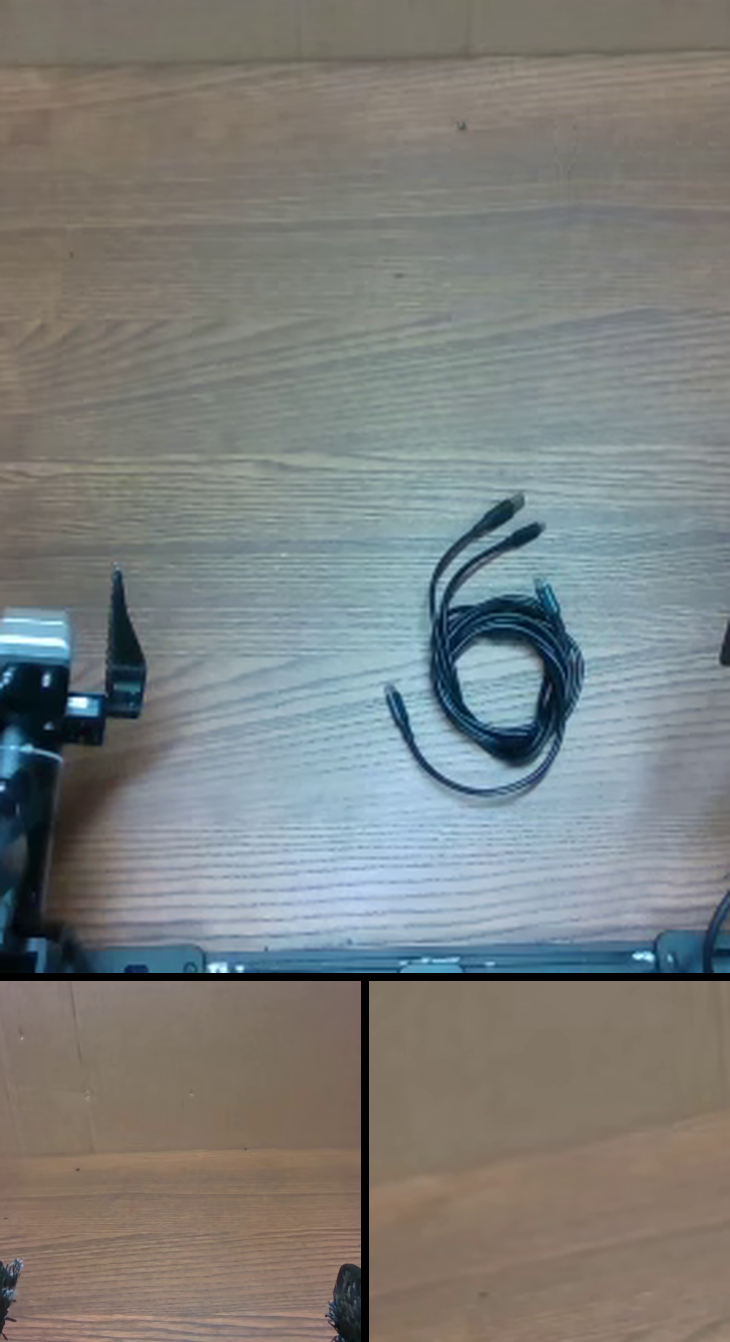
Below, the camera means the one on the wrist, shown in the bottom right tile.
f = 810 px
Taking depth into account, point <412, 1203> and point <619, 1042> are 7.6 inches apart.
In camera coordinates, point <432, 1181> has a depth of 24.3 inches.
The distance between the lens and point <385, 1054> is 23.6 inches.
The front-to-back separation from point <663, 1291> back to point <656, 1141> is 7.0 inches.
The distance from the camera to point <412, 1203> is 23.1 inches.
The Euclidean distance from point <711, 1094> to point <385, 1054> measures 9.7 inches.
